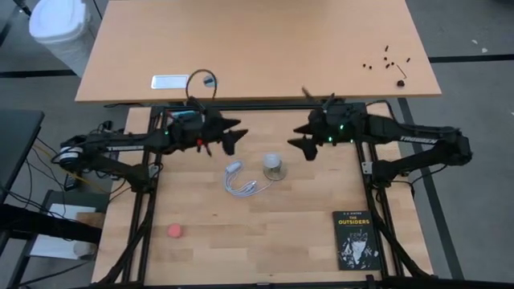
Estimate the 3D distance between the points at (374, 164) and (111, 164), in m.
0.90
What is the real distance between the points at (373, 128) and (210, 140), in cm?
46.9
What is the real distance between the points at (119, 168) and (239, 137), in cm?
40.4
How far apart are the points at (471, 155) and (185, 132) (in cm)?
77.5
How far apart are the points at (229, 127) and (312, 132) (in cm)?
27.7
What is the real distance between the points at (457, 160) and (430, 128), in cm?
12.4
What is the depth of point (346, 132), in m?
0.68
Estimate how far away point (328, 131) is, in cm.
73.1
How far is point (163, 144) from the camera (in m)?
0.73
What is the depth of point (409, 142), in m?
0.69
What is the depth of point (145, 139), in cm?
72.5
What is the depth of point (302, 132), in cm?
84.8
